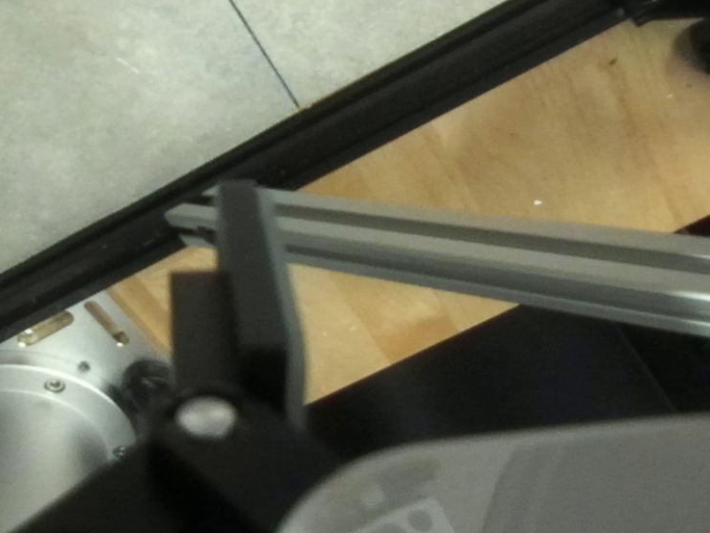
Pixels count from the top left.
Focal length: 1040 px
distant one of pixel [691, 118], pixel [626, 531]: pixel [691, 118]
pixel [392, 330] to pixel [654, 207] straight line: 12.5cm
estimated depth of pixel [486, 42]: 38.8cm
